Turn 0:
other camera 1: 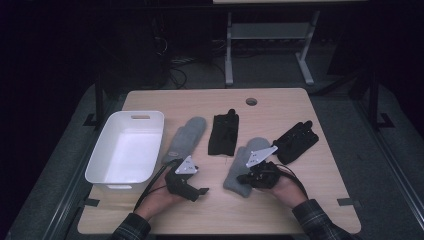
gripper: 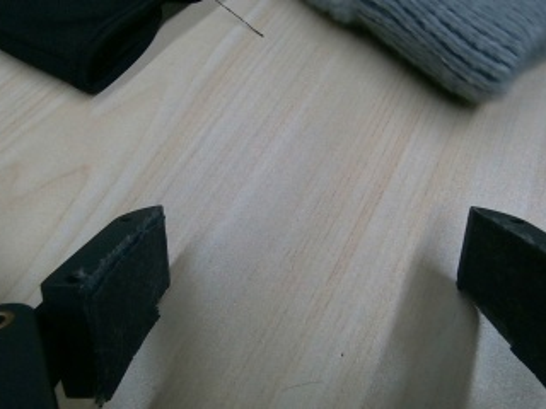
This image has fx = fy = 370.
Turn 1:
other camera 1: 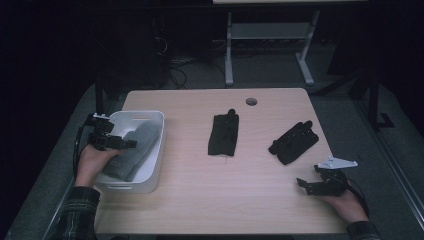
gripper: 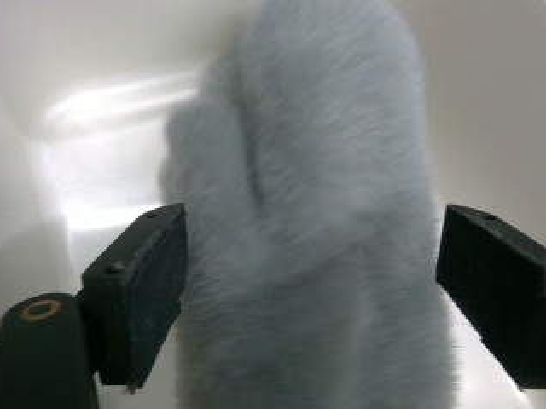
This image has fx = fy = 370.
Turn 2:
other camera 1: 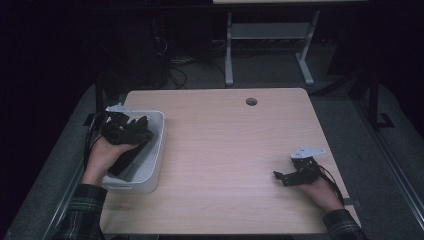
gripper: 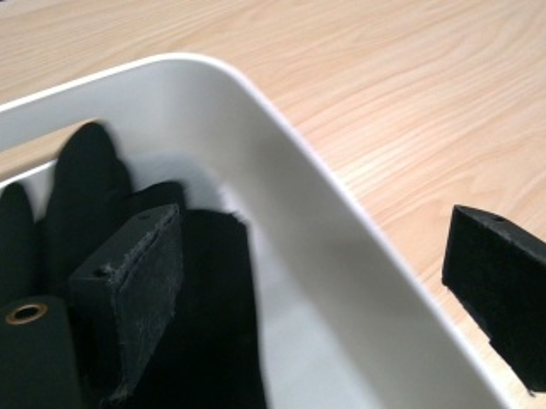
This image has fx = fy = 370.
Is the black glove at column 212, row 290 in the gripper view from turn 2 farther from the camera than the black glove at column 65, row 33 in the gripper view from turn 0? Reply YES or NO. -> YES.
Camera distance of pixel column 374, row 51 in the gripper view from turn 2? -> 33.5 cm.
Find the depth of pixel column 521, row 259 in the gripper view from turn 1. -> 7.8 cm.
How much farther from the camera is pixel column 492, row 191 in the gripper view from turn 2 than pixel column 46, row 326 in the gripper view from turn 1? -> 21.5 cm.
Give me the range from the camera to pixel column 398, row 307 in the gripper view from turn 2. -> 16.1 cm.
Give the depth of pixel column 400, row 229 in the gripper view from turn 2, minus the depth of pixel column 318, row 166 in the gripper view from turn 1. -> 11.6 cm.
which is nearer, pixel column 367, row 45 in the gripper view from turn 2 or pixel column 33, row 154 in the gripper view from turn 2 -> Pixel column 33, row 154 in the gripper view from turn 2.
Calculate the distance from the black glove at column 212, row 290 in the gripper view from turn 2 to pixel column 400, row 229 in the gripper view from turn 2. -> 13.6 cm.
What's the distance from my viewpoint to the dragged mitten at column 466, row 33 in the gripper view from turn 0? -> 11.9 cm.
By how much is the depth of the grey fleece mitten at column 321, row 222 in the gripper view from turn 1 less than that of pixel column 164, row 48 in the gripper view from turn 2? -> 17.8 cm.
